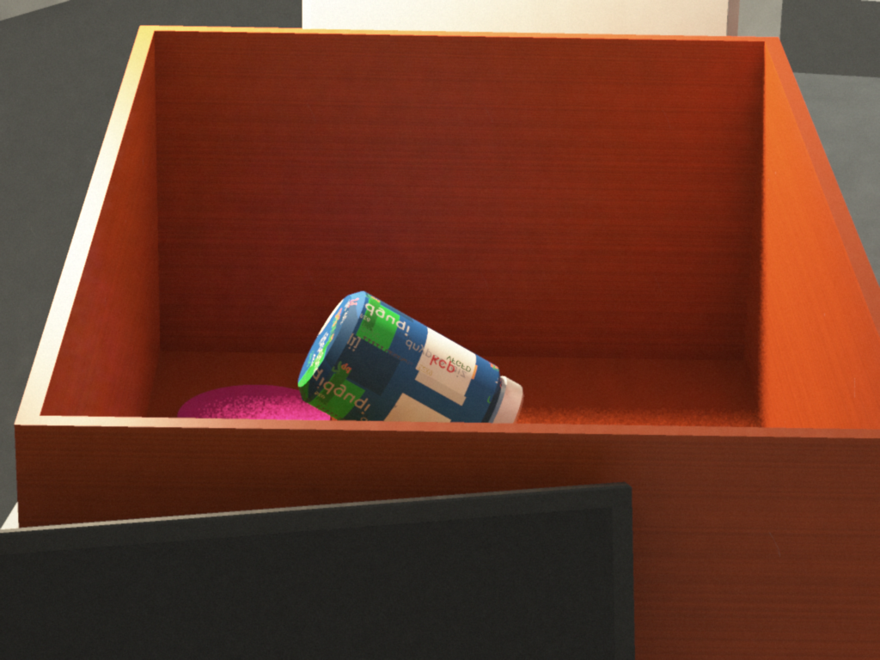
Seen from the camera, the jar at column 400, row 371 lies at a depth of one hundred sixty-two centimetres.
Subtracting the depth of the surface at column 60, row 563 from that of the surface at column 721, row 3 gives seventy-three centimetres.
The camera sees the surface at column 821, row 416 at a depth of one hundred fifty-one centimetres.
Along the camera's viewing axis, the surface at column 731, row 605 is one hundred twenty-six centimetres out.
